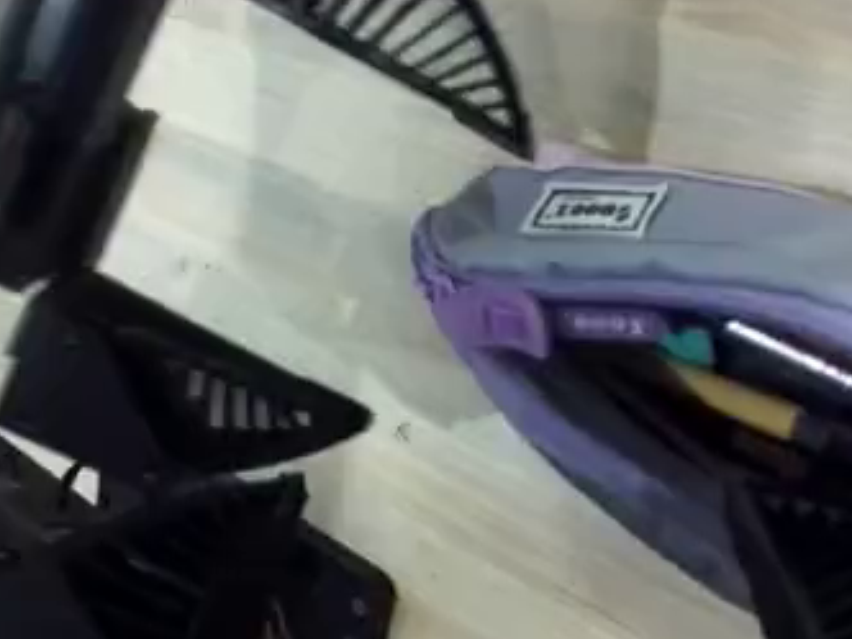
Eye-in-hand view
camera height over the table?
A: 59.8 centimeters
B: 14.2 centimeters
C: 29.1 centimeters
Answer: C
